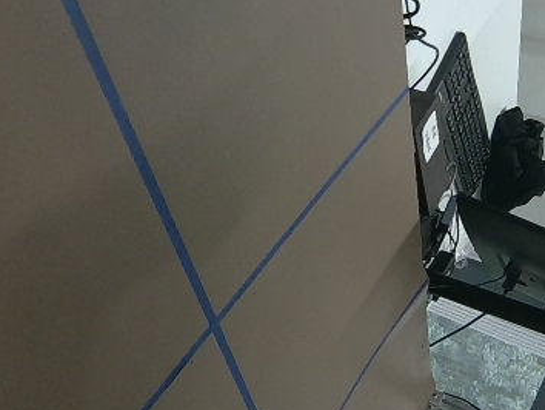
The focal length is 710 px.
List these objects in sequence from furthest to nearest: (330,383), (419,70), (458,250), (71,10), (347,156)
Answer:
(458,250) > (419,70) > (330,383) > (347,156) > (71,10)

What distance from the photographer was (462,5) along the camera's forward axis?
3.934 ft

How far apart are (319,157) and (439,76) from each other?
512mm

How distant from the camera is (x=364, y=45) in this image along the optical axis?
0.759 m

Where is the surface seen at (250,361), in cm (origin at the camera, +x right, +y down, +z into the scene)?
(-2.3, 16.7, 77.9)

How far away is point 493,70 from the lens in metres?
1.448

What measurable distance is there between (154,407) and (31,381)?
15.8 cm

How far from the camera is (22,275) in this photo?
49.2cm

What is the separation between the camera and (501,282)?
1348 mm

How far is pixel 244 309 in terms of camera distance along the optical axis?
732mm

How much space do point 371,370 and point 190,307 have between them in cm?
52.2

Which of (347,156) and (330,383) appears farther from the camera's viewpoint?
(330,383)

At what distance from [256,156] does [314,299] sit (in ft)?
0.845

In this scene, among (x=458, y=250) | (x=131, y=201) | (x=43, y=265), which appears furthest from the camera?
(x=458, y=250)

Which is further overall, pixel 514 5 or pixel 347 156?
pixel 514 5

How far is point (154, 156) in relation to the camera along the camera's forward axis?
556 millimetres

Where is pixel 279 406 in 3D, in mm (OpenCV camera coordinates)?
(9, 240, 870)

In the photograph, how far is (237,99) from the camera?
0.615 metres

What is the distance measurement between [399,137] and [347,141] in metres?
0.135

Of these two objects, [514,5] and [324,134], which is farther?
[514,5]

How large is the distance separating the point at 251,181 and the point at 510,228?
567 mm

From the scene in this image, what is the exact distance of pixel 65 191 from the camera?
1.634ft

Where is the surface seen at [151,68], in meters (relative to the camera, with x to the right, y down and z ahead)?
(-0.086, -0.098, 0.524)
